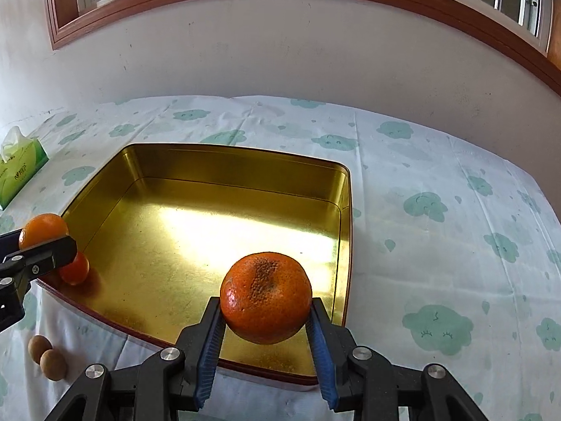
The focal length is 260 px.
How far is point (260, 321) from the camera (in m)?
0.10
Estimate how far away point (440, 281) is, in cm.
19.1
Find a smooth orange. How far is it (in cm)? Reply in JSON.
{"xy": [47, 227], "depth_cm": 12.3}
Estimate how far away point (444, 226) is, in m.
0.23
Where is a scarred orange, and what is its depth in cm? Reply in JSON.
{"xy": [265, 291], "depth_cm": 10.1}
